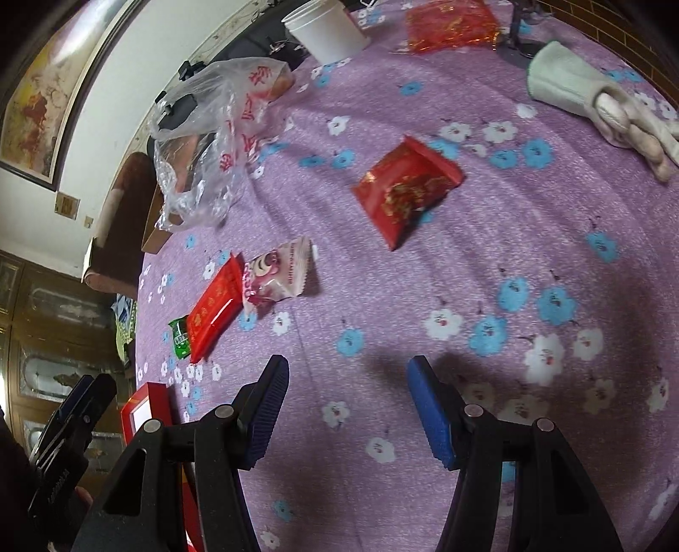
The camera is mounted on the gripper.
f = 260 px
**Give the pixel coordinates of a smaller red packet. Answer NOT_FOUND if you can't see it.**
407,191

